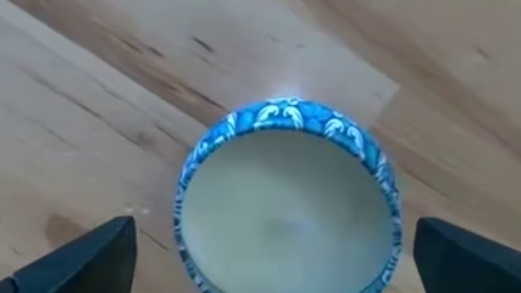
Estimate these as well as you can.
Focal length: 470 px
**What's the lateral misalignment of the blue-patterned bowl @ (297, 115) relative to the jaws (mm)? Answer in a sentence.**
The lateral shift required before the jaws line up with the blue-patterned bowl is 3 mm right.

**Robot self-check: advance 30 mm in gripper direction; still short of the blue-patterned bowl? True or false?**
false

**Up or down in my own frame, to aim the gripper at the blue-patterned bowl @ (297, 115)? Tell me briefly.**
Go up.

